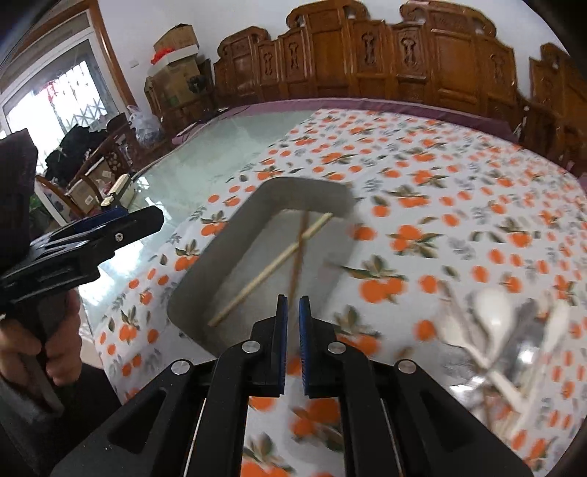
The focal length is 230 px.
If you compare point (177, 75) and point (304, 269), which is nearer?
point (304, 269)

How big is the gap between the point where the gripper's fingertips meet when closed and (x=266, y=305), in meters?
0.100

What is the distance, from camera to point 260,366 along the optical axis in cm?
7.3

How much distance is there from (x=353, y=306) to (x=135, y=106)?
90.51 inches

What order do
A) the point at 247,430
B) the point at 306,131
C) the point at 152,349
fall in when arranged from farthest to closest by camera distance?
1. the point at 306,131
2. the point at 152,349
3. the point at 247,430

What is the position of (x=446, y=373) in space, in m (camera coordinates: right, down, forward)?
(0.130, 0.106, 0.136)

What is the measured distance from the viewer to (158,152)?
1.474 m

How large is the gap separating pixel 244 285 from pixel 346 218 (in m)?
0.143

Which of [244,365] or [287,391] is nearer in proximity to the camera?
[244,365]

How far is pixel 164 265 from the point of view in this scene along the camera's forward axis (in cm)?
30.6

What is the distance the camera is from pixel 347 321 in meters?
0.194

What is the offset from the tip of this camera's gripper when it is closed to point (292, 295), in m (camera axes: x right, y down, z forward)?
(-0.001, 0.011, 0.095)

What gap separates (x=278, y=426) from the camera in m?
0.144

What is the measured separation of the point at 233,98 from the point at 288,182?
5.694 ft

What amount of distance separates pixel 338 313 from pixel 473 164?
37.0cm

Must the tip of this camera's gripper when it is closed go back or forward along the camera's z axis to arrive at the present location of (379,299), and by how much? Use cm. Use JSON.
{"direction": "forward", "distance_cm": 7.0}

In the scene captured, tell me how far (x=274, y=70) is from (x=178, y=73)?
33.32 inches

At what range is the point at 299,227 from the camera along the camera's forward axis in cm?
28.2

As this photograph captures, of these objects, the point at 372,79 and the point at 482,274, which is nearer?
the point at 482,274

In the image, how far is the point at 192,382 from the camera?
2.48 inches

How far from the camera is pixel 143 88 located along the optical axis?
4.391ft

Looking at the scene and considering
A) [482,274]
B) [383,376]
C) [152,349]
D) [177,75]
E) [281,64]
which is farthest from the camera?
[177,75]

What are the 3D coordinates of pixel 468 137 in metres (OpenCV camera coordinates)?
(0.413, -0.259, 0.360)

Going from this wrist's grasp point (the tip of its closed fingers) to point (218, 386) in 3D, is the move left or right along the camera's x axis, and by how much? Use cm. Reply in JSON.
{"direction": "left", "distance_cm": 2.4}

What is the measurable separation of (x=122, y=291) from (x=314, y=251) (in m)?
0.313

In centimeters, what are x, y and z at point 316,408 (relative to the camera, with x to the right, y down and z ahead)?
(1.9, 13.1, 14.9)

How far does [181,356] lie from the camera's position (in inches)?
8.02
